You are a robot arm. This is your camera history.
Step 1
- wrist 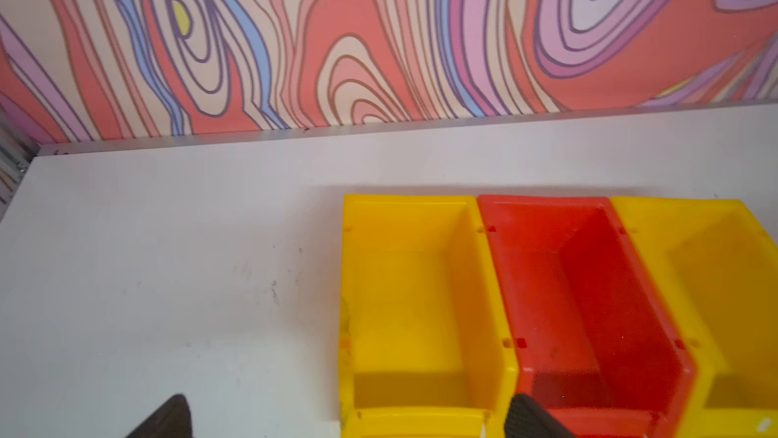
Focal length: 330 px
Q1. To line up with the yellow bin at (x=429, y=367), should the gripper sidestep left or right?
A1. right

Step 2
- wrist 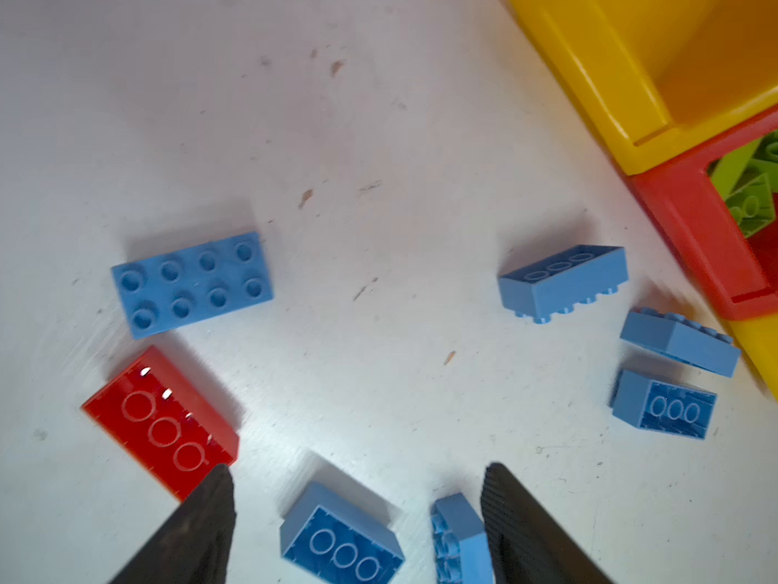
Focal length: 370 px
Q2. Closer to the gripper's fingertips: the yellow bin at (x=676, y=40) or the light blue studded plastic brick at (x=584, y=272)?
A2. the light blue studded plastic brick

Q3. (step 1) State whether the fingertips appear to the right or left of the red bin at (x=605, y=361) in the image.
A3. left

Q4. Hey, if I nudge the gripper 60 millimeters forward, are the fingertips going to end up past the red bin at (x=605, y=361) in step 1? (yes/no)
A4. no

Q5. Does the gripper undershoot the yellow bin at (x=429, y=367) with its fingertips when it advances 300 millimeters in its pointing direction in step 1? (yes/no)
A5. no

